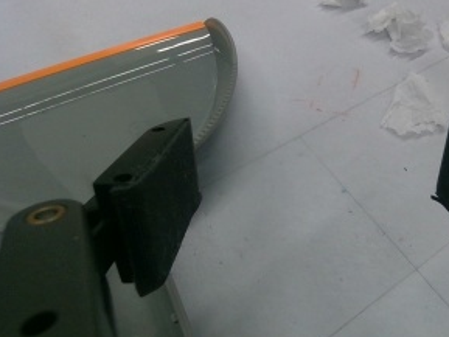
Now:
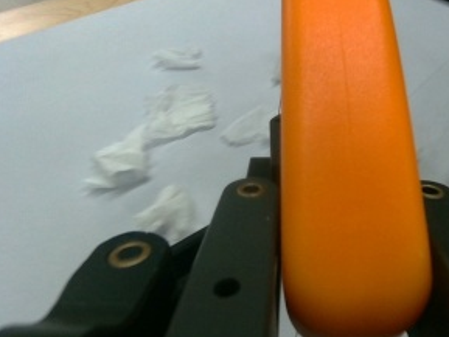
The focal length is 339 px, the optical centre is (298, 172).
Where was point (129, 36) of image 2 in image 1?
out of view
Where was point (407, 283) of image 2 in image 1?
moved
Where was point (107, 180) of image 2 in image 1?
[334, 2]
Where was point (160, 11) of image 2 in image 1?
out of view
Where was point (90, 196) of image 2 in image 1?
[323, 10]
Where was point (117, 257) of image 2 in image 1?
on the gripper
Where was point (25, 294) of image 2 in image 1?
[290, 58]
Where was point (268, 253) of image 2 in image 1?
on the gripper
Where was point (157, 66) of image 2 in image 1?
out of view
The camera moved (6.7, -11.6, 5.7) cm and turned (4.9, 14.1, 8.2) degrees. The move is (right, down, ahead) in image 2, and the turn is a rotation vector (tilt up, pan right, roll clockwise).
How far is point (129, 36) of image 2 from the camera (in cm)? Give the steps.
Same point in image 1: out of view, so can't triangulate
Estimated depth ≈ 32.3 cm
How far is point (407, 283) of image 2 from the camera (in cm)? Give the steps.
Same point in image 1: it moved, so can't triangulate
Estimated depth ≈ 6.3 cm
